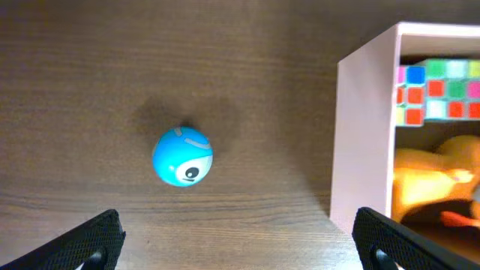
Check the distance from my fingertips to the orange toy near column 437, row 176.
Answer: around 218mm
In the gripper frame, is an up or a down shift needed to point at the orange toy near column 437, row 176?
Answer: down
